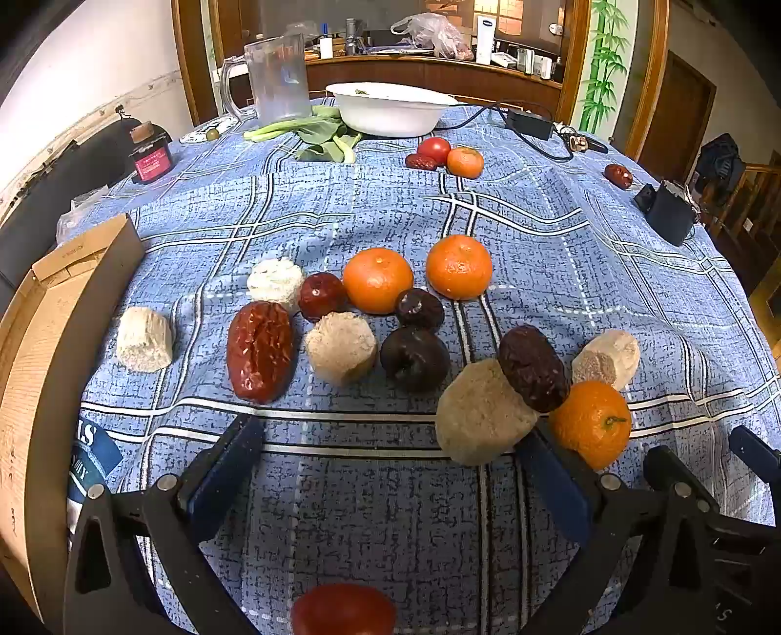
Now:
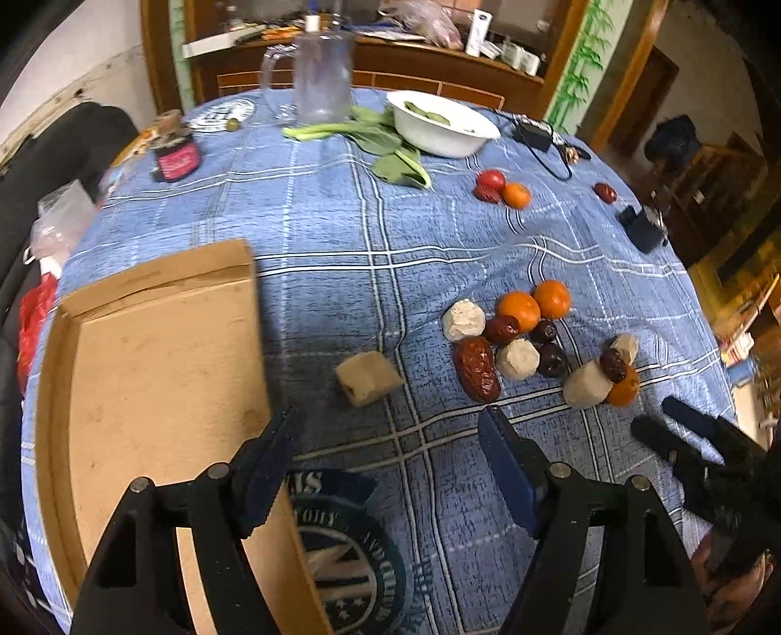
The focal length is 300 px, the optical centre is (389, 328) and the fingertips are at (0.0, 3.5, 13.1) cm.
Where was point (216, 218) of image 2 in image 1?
[143, 206]
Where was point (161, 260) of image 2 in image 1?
[82, 235]
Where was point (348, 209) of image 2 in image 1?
[240, 188]
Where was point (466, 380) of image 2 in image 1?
[228, 362]
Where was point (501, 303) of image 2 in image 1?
[348, 264]
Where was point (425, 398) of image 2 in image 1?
[192, 378]
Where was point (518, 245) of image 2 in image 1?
[425, 200]
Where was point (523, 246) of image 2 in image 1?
[432, 202]
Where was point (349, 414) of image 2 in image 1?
[132, 379]
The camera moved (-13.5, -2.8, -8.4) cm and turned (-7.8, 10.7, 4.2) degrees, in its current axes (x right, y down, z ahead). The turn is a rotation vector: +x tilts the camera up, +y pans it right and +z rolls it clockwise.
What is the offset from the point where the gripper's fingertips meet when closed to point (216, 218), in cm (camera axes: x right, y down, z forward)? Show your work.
Match in image 1: (143, 206)
Lens distortion: too large to triangulate
Depth by eye ≈ 22.6 cm
Right of the camera ≈ -15.7 cm
Down from the camera ≈ -10.0 cm
From the fingertips = (right, down, depth) − fingertips = (-15.7, -10.0, 22.6) − (0.0, 3.5, 13.1) = (-15.7, -13.5, 9.5) cm
Between the fingers? no
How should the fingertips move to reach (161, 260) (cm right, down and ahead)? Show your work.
Match in image 1: (82, 235)
Lens distortion: too large to triangulate
Depth by eye ≈ 16.7 cm
Right of the camera ≈ -16.5 cm
Down from the camera ≈ -5.0 cm
From the fingertips = (right, down, depth) − fingertips = (-16.5, -5.0, 16.7) − (0.0, 3.5, 13.1) = (-16.5, -8.5, 3.6) cm
Between the fingers? no
